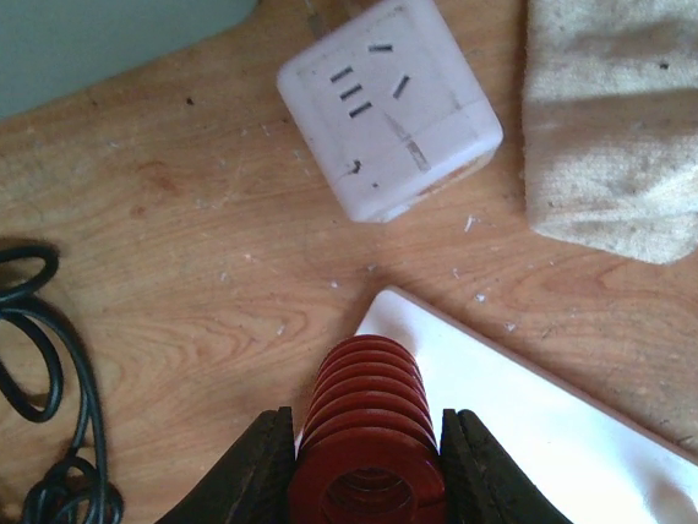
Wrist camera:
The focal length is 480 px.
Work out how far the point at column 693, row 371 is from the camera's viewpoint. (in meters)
0.185 m
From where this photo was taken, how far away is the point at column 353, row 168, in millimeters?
151 mm
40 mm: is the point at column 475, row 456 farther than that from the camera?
yes
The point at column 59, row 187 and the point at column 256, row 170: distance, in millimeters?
105 mm
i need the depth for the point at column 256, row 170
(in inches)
8.6 in
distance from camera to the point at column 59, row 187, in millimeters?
241 mm
